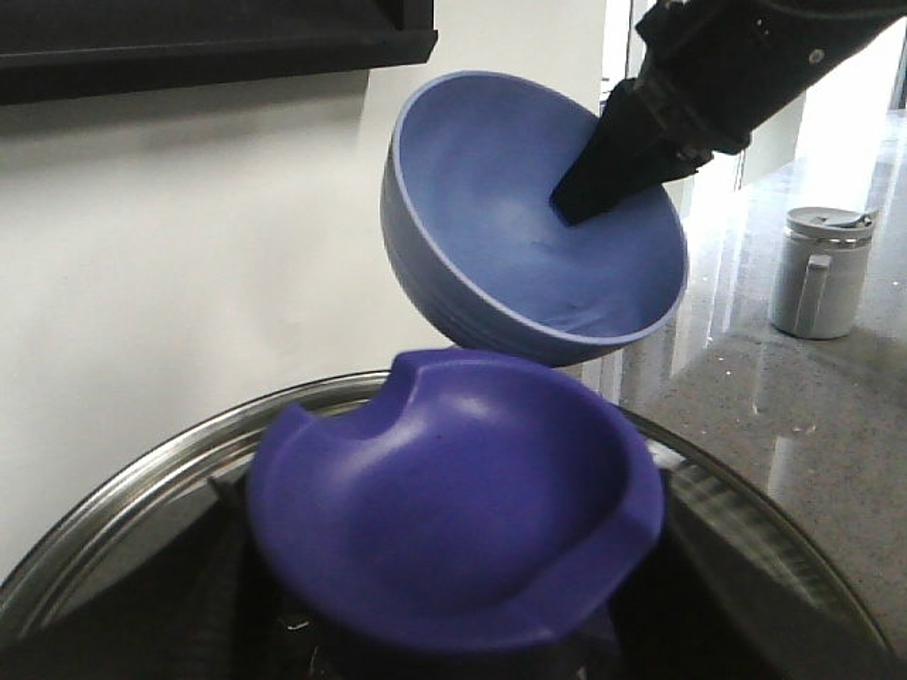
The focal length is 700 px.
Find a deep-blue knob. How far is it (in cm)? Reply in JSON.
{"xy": [454, 516], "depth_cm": 8.9}
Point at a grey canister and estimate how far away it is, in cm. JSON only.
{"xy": [822, 268], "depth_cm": 70.5}
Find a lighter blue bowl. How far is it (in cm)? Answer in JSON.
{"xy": [533, 211], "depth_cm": 35.3}
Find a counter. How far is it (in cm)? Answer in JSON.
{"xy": [794, 425], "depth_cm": 61.0}
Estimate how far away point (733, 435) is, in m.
0.598
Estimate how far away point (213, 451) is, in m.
0.231
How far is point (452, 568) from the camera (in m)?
0.083
